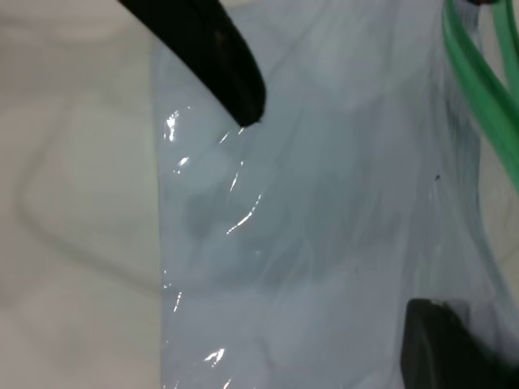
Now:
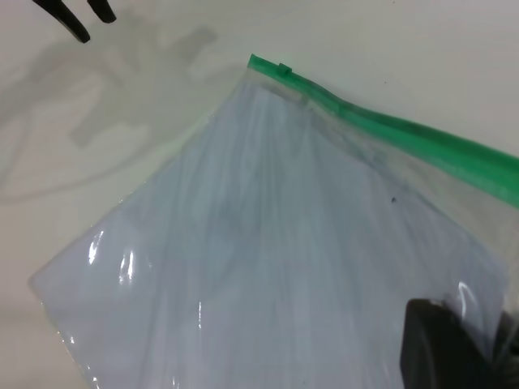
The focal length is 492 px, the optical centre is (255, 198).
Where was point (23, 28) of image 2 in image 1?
out of view
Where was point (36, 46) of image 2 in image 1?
out of view
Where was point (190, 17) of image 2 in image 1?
out of view
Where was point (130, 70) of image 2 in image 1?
out of view
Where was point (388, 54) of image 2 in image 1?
out of view
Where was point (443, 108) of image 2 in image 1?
out of view
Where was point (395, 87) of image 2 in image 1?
out of view
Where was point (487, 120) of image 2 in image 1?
out of view
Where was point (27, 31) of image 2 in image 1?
out of view
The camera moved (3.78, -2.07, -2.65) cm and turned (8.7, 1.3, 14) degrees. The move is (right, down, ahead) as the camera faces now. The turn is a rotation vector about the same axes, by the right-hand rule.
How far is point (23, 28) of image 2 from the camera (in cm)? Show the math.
Match in image 1: out of view, so can't triangulate
Estimated depth ≈ 49.8 cm
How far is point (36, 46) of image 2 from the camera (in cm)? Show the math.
Match in image 1: out of view, so can't triangulate
Estimated depth ≈ 47.7 cm
